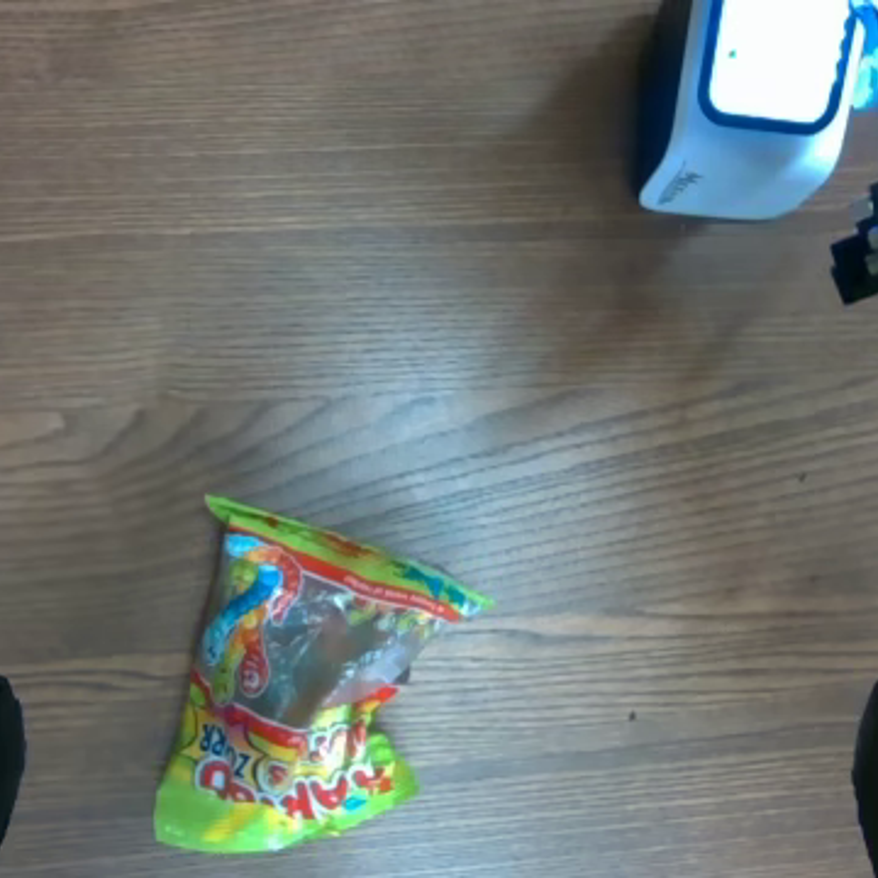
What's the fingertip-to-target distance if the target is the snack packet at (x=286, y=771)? roughly 30.6cm
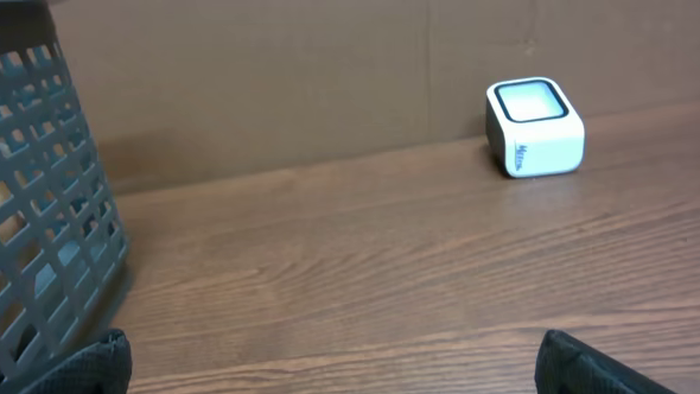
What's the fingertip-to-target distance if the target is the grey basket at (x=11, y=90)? roughly 30.2cm
